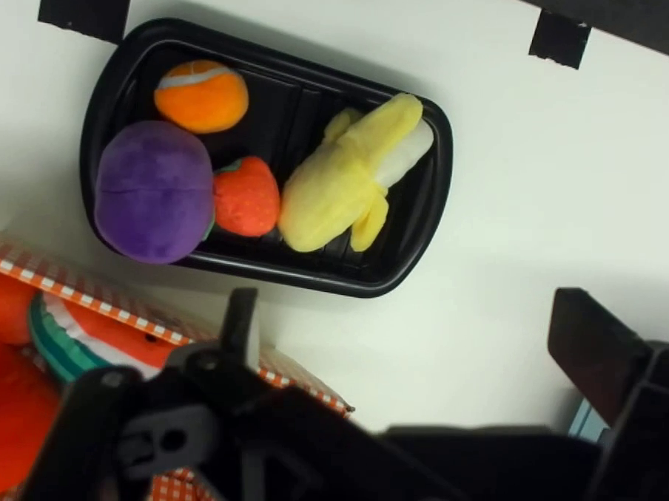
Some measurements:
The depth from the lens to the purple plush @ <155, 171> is 0.30 m.
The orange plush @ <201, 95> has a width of 0.05 m.
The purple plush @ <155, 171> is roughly 0.07 m across.
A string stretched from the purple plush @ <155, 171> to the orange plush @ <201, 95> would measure 0.06 m.
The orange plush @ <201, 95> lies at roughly 0.32 m from the camera.
